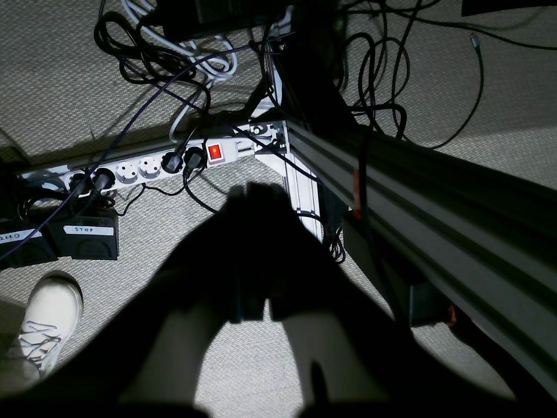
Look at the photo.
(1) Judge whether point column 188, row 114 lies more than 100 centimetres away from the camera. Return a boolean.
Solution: False
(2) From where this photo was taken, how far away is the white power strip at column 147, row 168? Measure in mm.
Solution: 618
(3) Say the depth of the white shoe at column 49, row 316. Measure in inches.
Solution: 26.9
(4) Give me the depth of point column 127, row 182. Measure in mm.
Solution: 613
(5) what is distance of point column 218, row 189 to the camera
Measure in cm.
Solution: 72.7
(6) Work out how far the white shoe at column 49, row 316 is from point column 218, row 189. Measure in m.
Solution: 0.493
